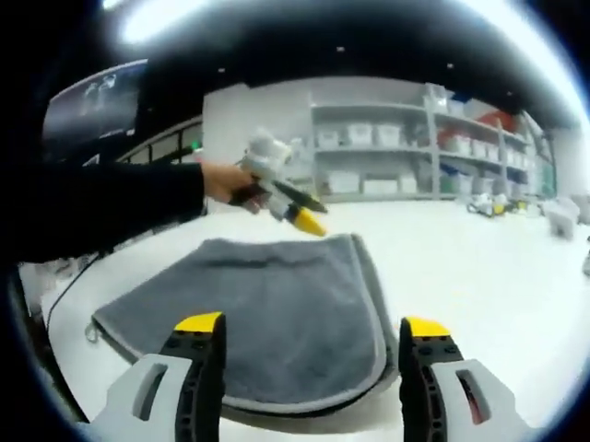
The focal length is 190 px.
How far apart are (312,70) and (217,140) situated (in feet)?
6.95

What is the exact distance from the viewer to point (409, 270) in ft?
0.90

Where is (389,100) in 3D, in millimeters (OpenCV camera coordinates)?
(1418, -2222, 2621)

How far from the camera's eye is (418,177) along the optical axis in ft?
8.88

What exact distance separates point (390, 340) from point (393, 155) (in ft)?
10.03

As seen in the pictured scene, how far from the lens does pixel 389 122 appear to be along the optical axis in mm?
2541

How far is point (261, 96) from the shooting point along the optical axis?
9.214 ft

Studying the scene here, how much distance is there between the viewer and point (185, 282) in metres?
0.28

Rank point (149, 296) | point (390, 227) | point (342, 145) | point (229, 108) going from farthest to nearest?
point (229, 108) > point (342, 145) > point (390, 227) > point (149, 296)

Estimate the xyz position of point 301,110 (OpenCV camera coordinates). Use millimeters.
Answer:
(-86, -2013, 2854)

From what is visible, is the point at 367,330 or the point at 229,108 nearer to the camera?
the point at 367,330

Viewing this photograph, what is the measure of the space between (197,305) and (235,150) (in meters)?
3.47

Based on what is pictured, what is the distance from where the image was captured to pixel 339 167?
2771 mm

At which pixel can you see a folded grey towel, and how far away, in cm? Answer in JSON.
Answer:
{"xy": [267, 323], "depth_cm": 18.5}

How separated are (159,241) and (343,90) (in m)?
3.38

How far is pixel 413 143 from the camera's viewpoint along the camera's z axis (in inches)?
101.21

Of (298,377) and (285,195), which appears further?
(285,195)

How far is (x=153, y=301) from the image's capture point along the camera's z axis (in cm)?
20.8
